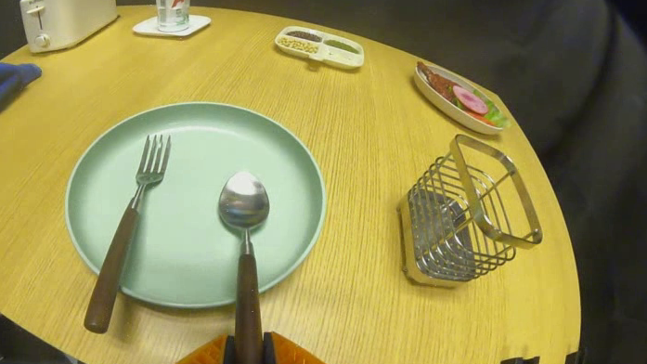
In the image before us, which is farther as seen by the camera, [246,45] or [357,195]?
[246,45]

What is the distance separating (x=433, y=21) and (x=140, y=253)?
79.9cm

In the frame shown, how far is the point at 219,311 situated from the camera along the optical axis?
17.6 cm

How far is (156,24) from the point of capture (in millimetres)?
474

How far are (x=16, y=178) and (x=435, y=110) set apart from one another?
1.937 feet

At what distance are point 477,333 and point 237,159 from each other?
294mm

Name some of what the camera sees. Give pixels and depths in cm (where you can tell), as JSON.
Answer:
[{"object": "wire cutlery holder", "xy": [468, 217]}, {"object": "white toaster", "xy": [68, 11]}, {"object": "spoon", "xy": [244, 243], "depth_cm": 20.1}, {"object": "pale green plate", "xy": [283, 150], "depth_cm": 28.1}, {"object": "small divided dish", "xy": [319, 45], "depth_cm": 50.8}, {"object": "fork", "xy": [124, 235], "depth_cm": 16.1}]

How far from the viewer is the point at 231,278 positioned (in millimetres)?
191

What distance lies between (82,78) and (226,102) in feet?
0.78

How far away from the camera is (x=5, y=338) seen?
0.930 ft

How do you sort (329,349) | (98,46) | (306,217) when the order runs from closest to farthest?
(329,349), (306,217), (98,46)

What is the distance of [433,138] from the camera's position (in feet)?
1.36

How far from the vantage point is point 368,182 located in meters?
0.31

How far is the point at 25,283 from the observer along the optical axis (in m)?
0.13

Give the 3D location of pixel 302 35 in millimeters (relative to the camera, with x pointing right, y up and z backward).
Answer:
(-21, 328, -533)

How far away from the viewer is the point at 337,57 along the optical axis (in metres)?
0.49

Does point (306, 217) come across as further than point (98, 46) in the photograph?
No

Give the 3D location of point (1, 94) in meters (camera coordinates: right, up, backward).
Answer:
(-0.400, 0.163, -0.213)
